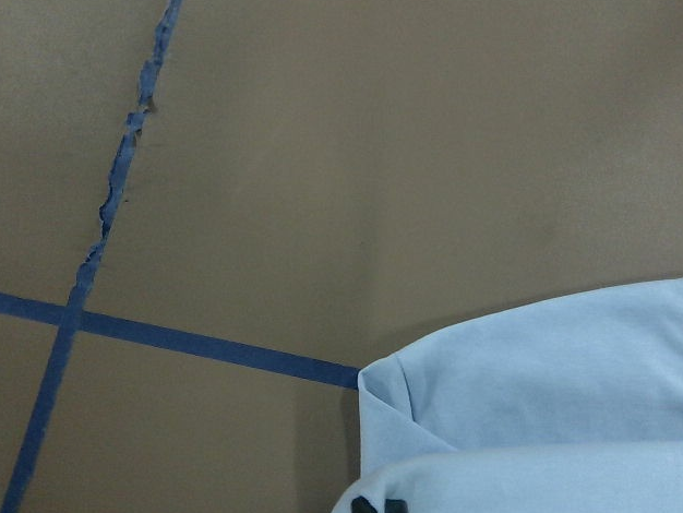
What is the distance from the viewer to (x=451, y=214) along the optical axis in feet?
0.845

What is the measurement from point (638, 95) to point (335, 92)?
161 mm

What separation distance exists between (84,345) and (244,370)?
0.082m

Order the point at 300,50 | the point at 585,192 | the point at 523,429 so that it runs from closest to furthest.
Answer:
the point at 523,429
the point at 585,192
the point at 300,50

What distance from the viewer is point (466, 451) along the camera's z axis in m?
0.218

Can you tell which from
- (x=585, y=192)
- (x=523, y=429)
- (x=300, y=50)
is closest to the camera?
(x=523, y=429)

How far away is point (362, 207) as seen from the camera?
260 mm

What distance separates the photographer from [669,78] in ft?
0.880

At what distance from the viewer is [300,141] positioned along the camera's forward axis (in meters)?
0.270

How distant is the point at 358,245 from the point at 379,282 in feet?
0.071

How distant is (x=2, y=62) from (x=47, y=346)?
167 millimetres

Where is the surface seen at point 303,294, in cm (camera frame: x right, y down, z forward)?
(-1.9, 1.9, 25.2)

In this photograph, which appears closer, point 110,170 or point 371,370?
point 371,370

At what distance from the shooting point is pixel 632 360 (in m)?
0.235

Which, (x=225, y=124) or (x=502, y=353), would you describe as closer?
(x=502, y=353)

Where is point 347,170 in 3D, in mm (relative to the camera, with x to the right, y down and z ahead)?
(3, -45, 265)

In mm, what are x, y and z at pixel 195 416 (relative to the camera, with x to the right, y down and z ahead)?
(-69, 76, 241)

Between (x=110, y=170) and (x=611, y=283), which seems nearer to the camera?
(x=611, y=283)

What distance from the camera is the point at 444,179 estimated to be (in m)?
0.262

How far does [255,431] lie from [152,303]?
0.268ft

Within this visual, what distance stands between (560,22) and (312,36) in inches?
5.39

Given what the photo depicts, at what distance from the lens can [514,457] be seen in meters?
0.217

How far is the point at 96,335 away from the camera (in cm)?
25.3
